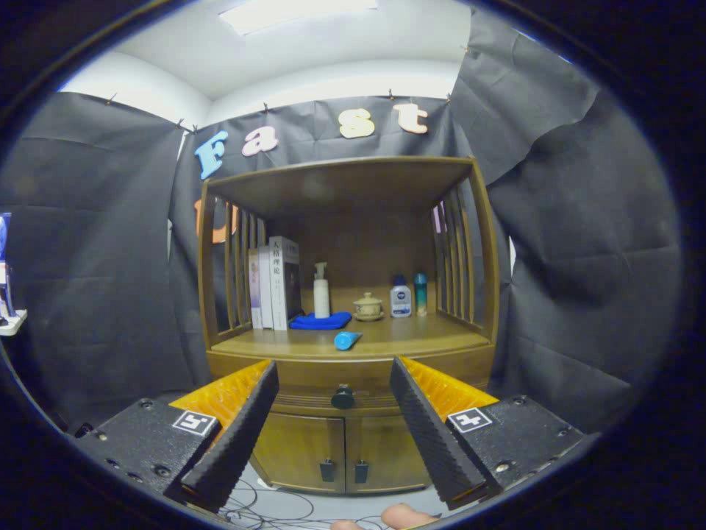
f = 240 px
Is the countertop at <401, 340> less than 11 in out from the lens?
No.

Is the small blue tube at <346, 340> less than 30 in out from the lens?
Yes.

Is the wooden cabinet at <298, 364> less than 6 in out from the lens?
No.

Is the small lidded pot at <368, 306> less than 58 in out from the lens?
Yes.

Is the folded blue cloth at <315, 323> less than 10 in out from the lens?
No.

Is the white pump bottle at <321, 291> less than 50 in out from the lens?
Yes.

